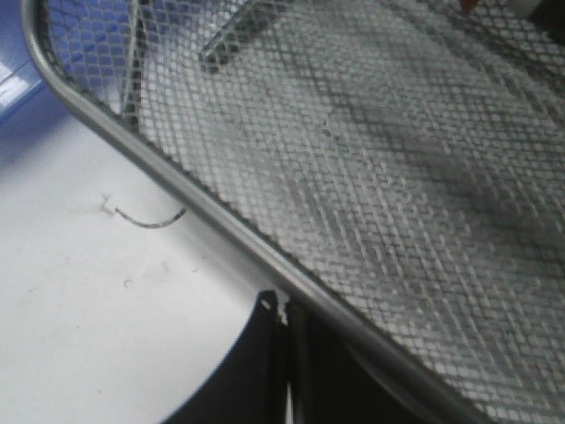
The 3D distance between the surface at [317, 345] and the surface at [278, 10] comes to 8.0 inches.
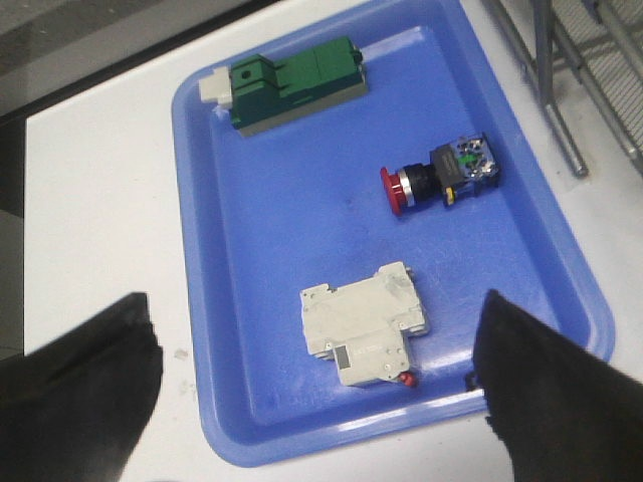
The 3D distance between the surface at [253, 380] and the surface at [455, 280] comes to 6.2 inches.
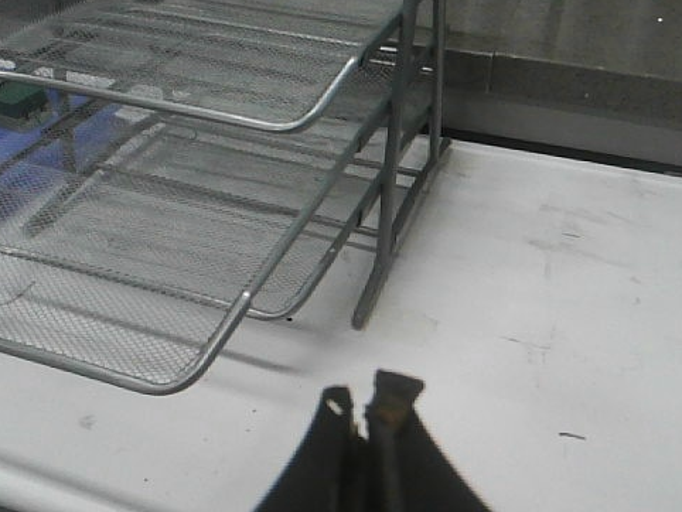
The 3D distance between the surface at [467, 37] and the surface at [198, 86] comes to 13.3 inches.
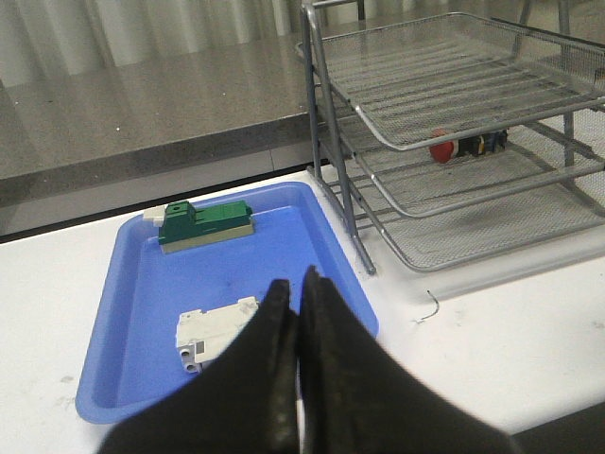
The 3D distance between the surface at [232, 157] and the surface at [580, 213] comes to 18.6 inches.
